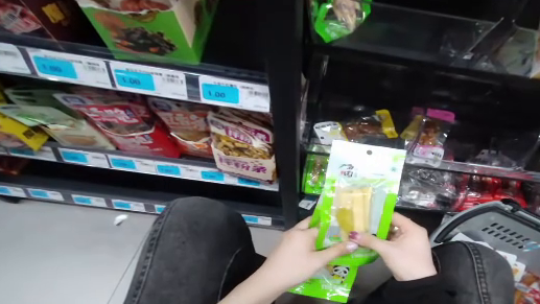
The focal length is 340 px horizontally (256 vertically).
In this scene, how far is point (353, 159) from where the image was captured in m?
0.361

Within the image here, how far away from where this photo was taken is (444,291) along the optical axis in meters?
0.284

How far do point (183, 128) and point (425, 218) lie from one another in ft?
2.147

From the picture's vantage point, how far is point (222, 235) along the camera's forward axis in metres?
0.401

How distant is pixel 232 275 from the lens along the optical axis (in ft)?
1.219

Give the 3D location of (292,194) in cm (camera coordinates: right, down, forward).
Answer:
(4.4, 11.0, 65.5)

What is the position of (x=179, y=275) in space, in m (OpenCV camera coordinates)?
(-0.094, 0.171, 0.354)

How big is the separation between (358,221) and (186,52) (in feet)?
0.982

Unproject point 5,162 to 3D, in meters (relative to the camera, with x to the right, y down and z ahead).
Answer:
(-0.648, 0.054, 1.035)

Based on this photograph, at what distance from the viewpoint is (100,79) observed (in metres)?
0.458

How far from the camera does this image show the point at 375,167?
359mm

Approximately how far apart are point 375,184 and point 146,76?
0.300 m

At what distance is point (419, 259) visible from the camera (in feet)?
0.987

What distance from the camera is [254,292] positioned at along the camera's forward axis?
30.6 centimetres

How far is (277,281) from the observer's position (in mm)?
313
